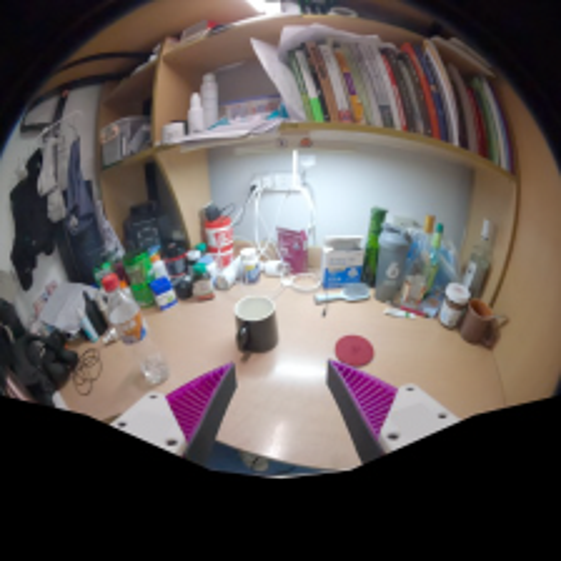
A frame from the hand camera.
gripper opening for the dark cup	3.3 inches
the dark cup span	4.8 inches
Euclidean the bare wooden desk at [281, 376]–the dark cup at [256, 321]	5.0 inches
